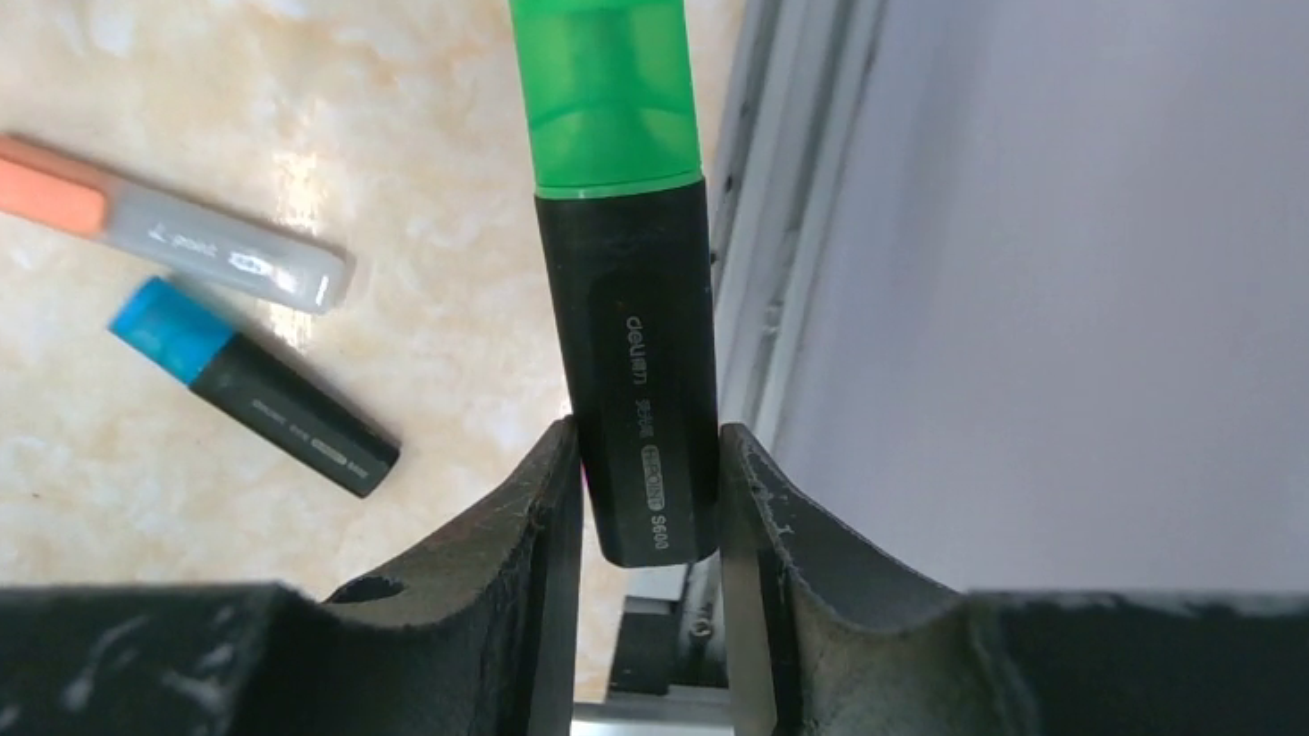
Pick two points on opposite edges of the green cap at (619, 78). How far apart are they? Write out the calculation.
Actual size ≈ 2.5 cm
Edges: (524, 90), (689, 71)
Apparent size = √((689 − 524)² + (90 − 71)²) = 166 px
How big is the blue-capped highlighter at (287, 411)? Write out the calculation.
Actual size ≈ 10.5 cm
Edges: (130, 299), (381, 479)
Apparent size = √((381 − 130)² + (479 − 299)²) = 309 px
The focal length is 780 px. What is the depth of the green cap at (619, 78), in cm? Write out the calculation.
Distance from the camera = focal length × actual size ÷ apparent size = 780 × 2.5 ÷ 166 = 11.7 cm
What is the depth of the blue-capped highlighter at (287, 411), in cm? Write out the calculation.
Distance from the camera = focal length × actual size ÷ apparent size = 780 × 10.5 ÷ 309 = 26.5 cm
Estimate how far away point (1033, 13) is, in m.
0.28
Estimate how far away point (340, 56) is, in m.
0.27
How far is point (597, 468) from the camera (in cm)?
13.7
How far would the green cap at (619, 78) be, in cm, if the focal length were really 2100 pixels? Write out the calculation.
Distance from the camera = focal length × actual size ÷ apparent size = 2100 × 2.5 ÷ 166 = 31.6 cm
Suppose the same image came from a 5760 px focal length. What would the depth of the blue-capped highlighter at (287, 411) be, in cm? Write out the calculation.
Distance from the camera = focal length × actual size ÷ apparent size = 5760 × 10.5 ÷ 309 = 195.7 cm
